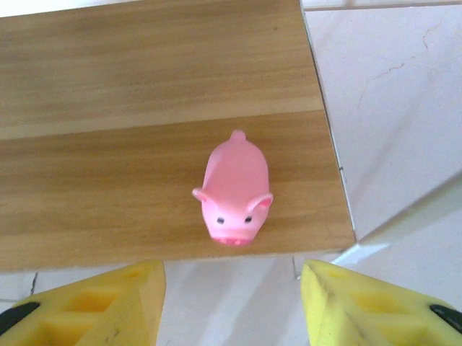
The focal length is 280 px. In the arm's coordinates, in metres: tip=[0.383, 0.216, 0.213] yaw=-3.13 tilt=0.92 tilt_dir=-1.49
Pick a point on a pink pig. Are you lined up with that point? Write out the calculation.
Pink pig: pixel (234, 194)
Spot straight below the gripper: (248, 297)
Error right in the picture ~ -0.001 m
Error up in the picture ~ 0.033 m
Picture right, in the arm's axes = (cos(yaw), sin(yaw)) = (cos(-3.13), sin(-3.13)) = (-1.000, -0.012)
Picture up, in the arm's axes = (-sin(yaw), cos(yaw)) = (0.012, -1.000)
Move = error right * picture right + error up * picture up = -0.001 * (-1.000, -0.012) + 0.033 * (0.012, -1.000) = (0.001, -0.033) m
New position = tip + move = (0.383, 0.216) + (0.001, -0.033) = (0.384, 0.183) m
Distance to move = sqrt(0.001**2 + (-0.033)**2) = 0.033 m
Lined up (within 0.02 m)? 0.033 >= 0.02, so no
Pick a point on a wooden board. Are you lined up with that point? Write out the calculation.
Wooden board: pixel (123, 94)
Spot straight below the gripper: (248, 297)
Error right in the picture ~ -0.074 m
Error up in the picture ~ 0.112 m
Picture right, in the arm's axes = (cos(yaw), sin(yaw)) = (cos(-3.13), sin(-3.13)) = (-1.000, -0.012)
Picture up, in the arm's axes = (-sin(yaw), cos(yaw)) = (0.012, -1.000)
Move = error right * picture right + error up * picture up = -0.074 * (-1.000, -0.012) + 0.112 * (0.012, -1.000) = (0.075, -0.111) m
New position = tip + move = (0.383, 0.216) + (0.075, -0.111) = (0.458, 0.105) m
Distance to move = sqrt(0.075**2 + (-0.111)**2) = 0.134 m
Lined up (within 0.02 m)? 0.134 >= 0.02, so no
